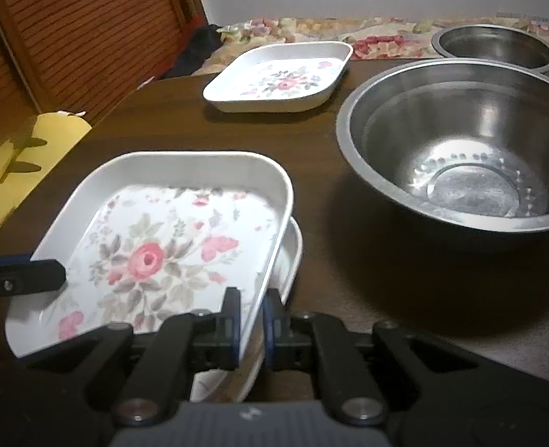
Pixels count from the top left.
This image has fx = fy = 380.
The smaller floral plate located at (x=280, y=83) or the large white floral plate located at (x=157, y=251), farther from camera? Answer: The smaller floral plate.
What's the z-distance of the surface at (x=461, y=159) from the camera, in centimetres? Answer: Approximately 24.9 centimeters.
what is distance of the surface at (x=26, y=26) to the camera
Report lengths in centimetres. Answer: Approximately 71.1 centimeters.
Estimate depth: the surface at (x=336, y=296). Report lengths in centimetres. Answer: Approximately 20.3 centimeters.
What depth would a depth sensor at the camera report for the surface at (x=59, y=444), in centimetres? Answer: Approximately 4.2 centimeters.
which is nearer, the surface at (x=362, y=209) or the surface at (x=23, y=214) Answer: The surface at (x=362, y=209).
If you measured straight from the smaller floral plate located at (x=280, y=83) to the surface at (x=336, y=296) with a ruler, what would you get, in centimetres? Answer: Approximately 27.3 centimeters.
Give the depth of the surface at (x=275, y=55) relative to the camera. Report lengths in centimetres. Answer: Approximately 45.0 centimeters.
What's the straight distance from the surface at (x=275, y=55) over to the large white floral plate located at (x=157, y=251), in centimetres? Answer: Approximately 34.3 centimeters.
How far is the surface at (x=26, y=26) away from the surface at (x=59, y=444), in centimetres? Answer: Approximately 102.3 centimeters.
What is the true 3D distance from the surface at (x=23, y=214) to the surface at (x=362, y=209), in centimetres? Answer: Approximately 34.6 centimeters.
